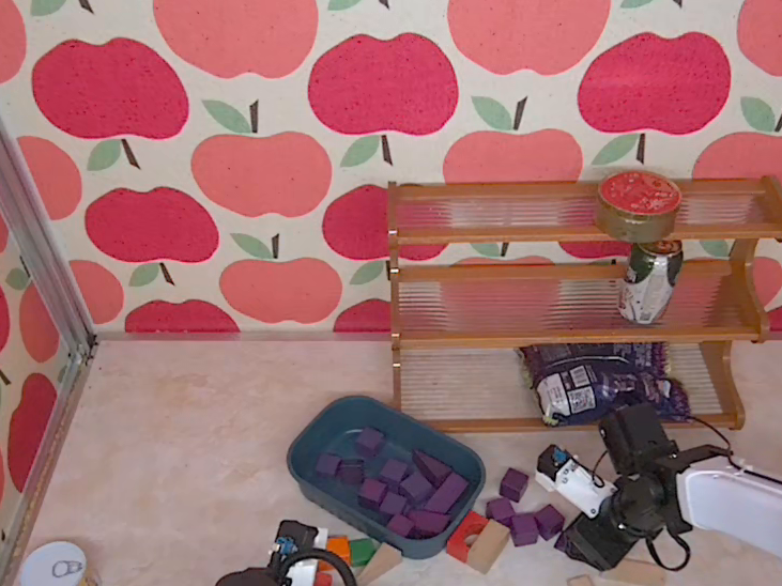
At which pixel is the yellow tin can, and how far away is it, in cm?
(56, 574), 91.0 cm
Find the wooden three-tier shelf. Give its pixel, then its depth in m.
(514, 304), 1.216 m
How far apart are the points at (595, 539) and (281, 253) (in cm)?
61.0
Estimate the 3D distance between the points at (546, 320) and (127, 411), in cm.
65.6
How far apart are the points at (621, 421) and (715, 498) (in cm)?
17.1
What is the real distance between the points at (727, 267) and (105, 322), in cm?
95.2
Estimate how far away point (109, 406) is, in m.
1.155
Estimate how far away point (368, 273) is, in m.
1.192
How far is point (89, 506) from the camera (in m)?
1.050
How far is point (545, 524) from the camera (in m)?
0.992
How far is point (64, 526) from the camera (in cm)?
103.2
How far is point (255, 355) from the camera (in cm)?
122.9
